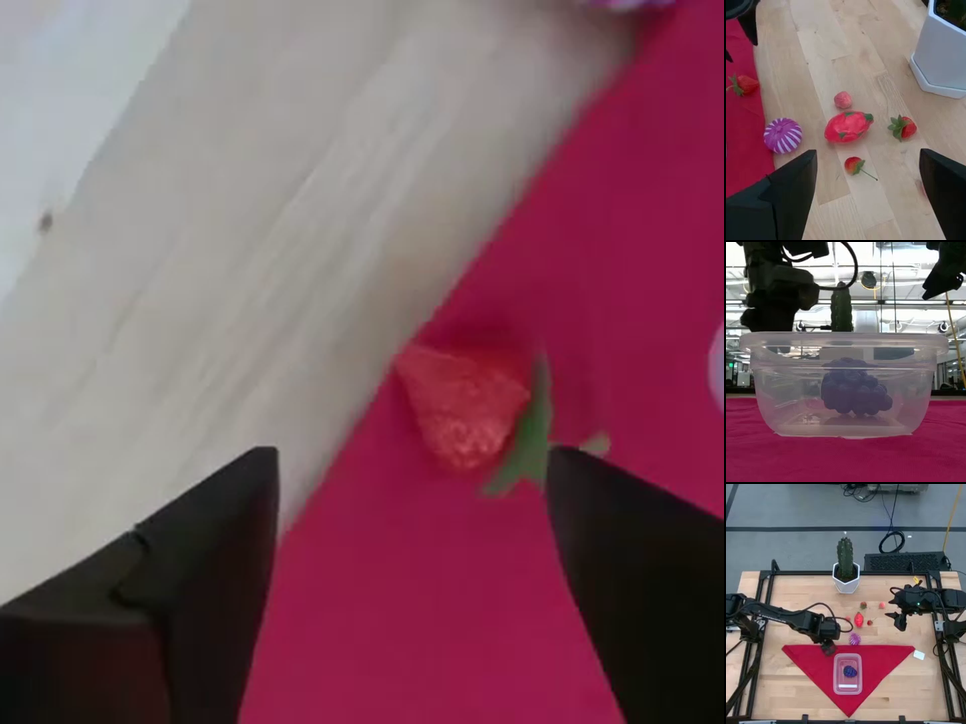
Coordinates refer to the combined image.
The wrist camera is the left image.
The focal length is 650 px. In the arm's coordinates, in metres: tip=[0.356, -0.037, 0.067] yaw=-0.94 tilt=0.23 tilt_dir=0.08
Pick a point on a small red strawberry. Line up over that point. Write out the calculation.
Small red strawberry: pixel (469, 409)
Spot straight below the gripper: (365, 399)
Gap right in the image: about 0.024 m
Gap up in the image: about 0.000 m
Image right, in the arm's axes = (cos(yaw), sin(yaw)) = (cos(-0.94), sin(-0.94)) = (0.590, -0.808)
Image up, in the arm's axes = (-sin(yaw), cos(yaw)) = (0.808, 0.590)
Move = gap right * image right + gap up * image up = 0.024 * (0.590, -0.808) + 0.000 * (0.808, 0.590) = (0.014, -0.019) m
Target = tip + move = (0.356, -0.037) + (0.014, -0.019) = (0.370, -0.056) m
Distance to move = sqrt(0.014^2 + (-0.019)^2) = 0.024 m
Lined up before the move (within 0.02 m)? 0.024 >= 0.02, so no
